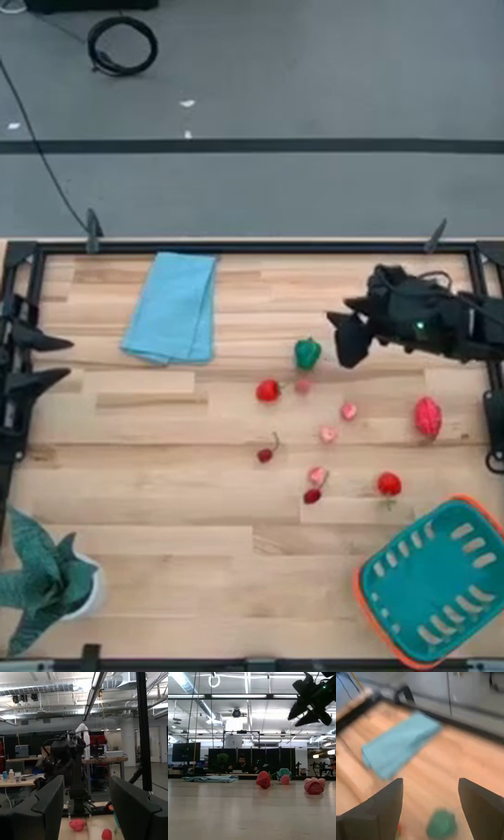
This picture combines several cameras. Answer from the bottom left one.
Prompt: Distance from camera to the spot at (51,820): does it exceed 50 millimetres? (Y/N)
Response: Y

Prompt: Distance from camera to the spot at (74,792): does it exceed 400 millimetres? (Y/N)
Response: Y

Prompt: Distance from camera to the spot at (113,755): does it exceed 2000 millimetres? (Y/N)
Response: Y

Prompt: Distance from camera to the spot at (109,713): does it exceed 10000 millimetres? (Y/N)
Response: N

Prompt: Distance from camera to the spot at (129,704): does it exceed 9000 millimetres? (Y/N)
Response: N

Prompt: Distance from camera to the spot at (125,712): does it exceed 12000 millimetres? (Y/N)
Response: N

